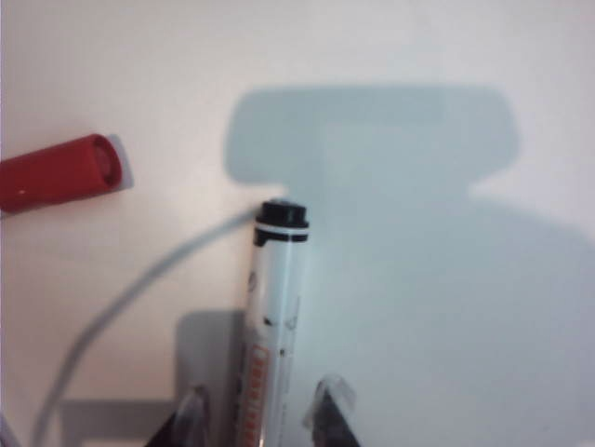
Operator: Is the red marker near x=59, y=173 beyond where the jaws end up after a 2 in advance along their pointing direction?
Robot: no
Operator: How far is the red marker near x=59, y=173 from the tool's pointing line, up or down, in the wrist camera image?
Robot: up 1.3 in
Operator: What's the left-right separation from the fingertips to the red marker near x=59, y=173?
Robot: left 2.2 in
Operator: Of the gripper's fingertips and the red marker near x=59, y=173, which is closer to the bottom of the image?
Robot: the gripper's fingertips
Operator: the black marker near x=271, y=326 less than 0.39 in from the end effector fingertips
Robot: no
